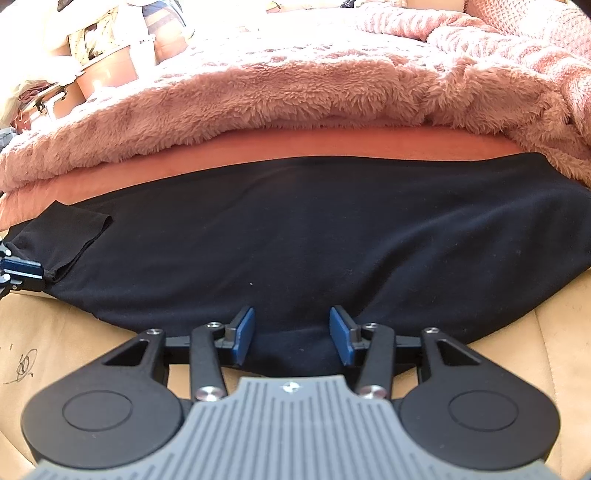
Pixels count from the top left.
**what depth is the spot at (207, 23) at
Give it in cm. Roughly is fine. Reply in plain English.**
Around 148 cm.

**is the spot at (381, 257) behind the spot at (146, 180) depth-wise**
No

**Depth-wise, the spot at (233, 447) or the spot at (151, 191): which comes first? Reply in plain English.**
The spot at (233, 447) is closest.

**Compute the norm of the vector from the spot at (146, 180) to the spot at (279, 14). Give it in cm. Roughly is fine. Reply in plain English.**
It's about 194 cm.

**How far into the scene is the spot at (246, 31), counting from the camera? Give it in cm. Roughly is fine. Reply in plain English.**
146 cm.

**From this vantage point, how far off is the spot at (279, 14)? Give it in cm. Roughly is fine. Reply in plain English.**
The depth is 143 cm.

